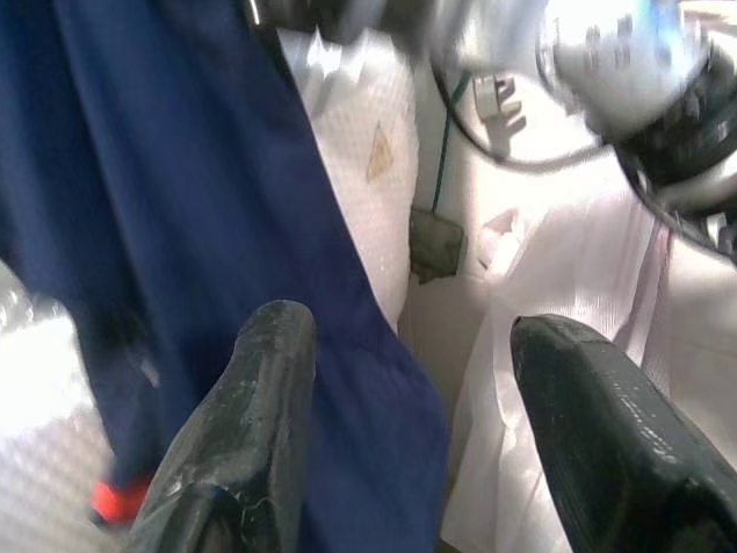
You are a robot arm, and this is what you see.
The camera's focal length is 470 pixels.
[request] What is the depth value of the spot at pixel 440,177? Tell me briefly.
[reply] Roughly 50 cm.
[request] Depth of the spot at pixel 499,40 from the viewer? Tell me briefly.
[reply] Approximately 19 cm.
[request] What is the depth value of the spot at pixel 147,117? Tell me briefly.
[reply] Roughly 16 cm from the viewpoint.
